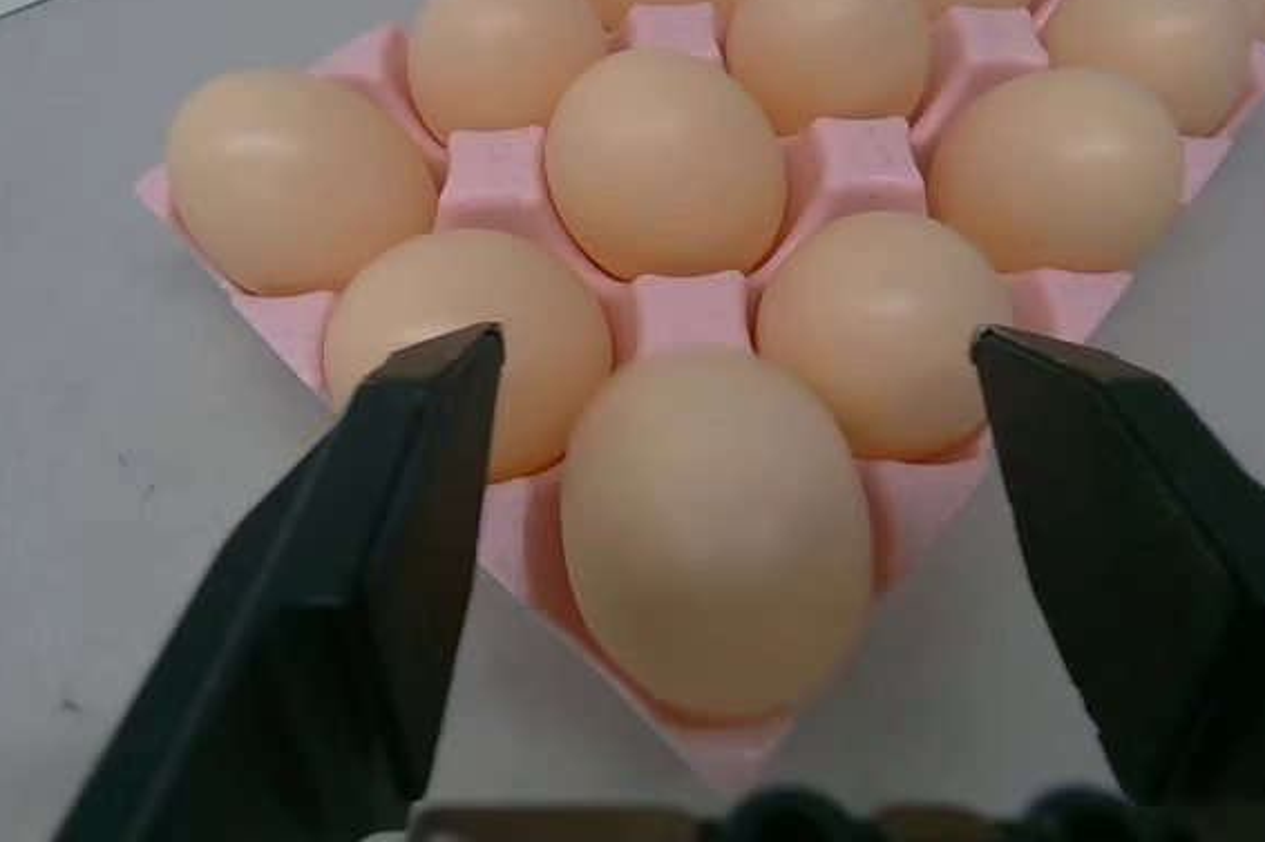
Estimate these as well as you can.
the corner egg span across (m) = 0.037
